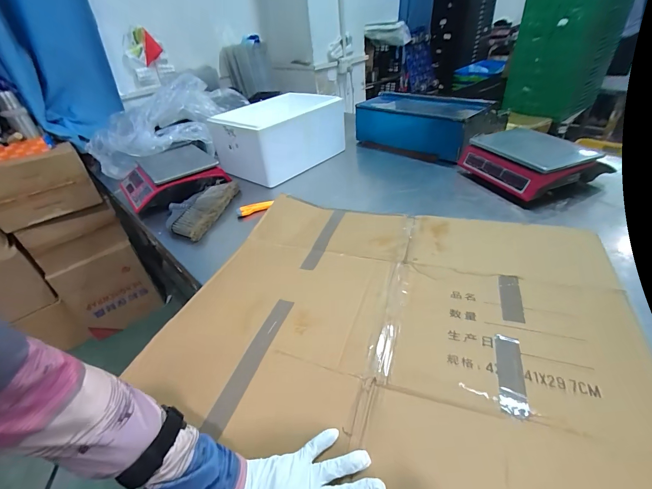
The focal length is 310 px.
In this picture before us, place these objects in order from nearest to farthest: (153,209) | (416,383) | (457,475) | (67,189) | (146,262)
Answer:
(457,475)
(416,383)
(153,209)
(67,189)
(146,262)

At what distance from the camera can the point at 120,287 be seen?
1.539 m

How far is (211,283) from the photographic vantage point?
709 millimetres

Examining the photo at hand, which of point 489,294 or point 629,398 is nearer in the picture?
point 629,398

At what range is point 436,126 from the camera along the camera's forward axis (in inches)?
46.10

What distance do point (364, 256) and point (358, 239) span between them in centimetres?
6.3

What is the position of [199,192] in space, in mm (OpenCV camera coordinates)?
(-428, -175, 1062)

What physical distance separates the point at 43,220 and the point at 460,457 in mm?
1539

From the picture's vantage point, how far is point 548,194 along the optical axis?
0.919 m

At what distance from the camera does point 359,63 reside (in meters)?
2.109

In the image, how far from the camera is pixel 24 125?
3.844 ft

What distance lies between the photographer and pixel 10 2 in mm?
1220

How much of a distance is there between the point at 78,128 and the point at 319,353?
1682 mm

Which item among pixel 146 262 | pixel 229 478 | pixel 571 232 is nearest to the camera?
pixel 229 478

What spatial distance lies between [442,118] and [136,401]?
3.890 ft

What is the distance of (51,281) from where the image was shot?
1335mm

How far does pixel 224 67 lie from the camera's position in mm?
1818

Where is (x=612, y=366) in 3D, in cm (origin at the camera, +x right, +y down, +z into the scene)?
(43.5, 18.5, 47.7)

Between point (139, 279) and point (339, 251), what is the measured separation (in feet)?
4.205

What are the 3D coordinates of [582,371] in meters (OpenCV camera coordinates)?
(0.388, 0.191, 0.475)

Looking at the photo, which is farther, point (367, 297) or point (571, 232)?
point (571, 232)

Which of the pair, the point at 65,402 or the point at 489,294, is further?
the point at 489,294

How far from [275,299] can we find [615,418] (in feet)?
1.824
